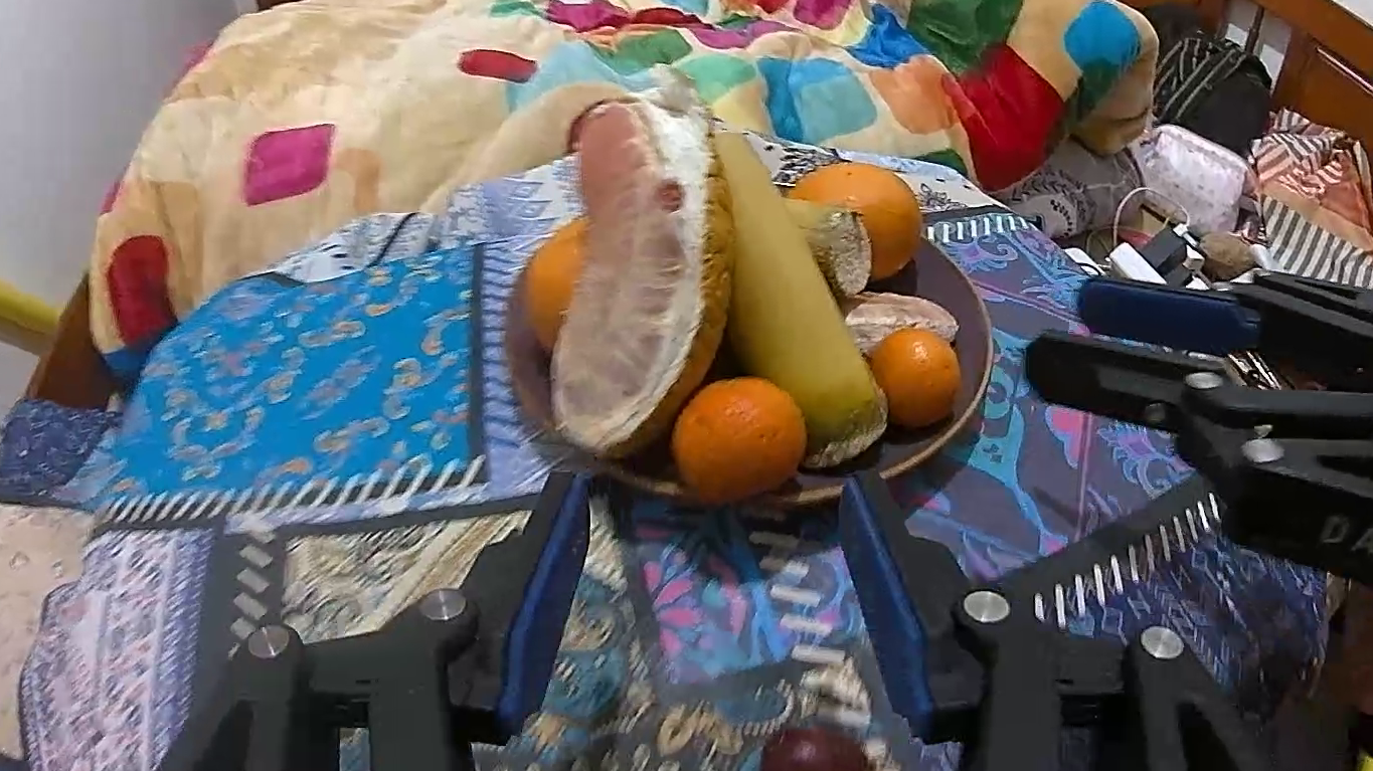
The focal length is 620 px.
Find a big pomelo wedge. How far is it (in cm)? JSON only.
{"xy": [645, 324], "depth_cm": 16.9}
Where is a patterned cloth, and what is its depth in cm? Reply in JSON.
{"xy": [712, 632], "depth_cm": 16.2}
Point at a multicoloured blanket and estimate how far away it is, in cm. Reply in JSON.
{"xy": [326, 111], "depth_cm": 47.2}
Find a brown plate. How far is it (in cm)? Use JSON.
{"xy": [935, 278], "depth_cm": 26.7}
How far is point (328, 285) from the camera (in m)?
0.265
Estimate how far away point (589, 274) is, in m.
0.182
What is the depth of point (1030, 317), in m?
0.275
